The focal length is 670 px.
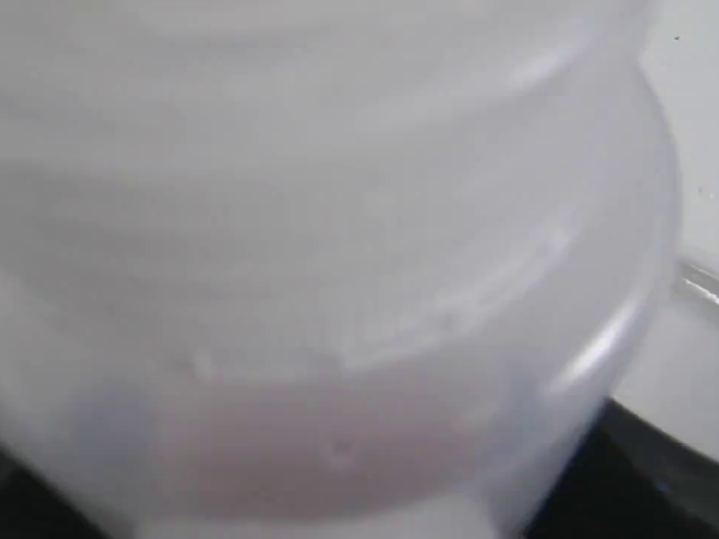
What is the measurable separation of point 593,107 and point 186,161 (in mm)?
169

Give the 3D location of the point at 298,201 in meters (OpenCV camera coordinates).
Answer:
(-0.022, -0.025, 0.243)

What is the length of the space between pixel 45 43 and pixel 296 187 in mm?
115

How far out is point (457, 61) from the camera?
275mm

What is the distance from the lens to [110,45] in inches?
10.06

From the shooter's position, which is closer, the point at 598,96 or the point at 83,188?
the point at 83,188

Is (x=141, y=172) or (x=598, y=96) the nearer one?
(x=141, y=172)

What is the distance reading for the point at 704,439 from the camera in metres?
0.213

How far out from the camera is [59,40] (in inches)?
9.97

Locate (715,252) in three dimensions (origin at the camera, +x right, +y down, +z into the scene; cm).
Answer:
(12.5, -0.6, 24.5)

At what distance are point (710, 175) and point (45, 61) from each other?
0.257m

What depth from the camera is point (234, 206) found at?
23.8cm

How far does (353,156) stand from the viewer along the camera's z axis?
0.821ft

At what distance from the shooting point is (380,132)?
0.833 ft

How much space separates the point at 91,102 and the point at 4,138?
3.4 cm

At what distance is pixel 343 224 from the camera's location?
246 millimetres

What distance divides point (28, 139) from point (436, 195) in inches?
6.03

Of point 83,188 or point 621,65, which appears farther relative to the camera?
point 621,65

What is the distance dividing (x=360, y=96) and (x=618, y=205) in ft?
0.355

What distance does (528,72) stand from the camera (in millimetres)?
280

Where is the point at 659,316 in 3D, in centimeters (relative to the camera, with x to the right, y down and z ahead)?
(10.1, 1.6, 23.4)
